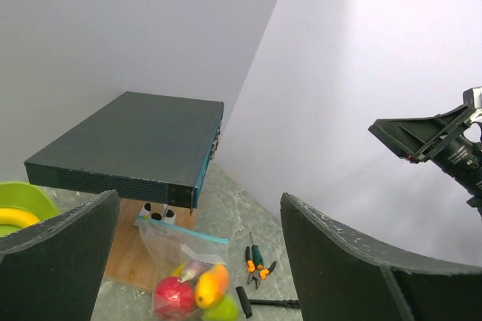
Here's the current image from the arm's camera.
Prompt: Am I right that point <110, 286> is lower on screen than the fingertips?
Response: Yes.

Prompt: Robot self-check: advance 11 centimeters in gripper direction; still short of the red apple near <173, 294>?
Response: no

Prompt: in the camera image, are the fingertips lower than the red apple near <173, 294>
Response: No.

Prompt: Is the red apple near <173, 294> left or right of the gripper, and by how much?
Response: 64 millimeters left, roughly.

